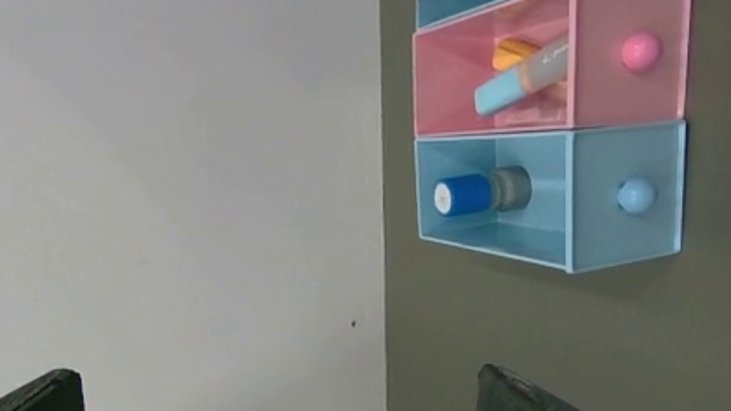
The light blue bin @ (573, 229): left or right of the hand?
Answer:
right
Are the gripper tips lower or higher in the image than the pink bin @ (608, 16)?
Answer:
lower
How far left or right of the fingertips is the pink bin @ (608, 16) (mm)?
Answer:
right 167 mm
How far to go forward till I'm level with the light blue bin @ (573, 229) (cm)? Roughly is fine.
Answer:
about 18 cm
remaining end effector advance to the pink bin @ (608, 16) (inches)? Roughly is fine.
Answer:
about 10 in
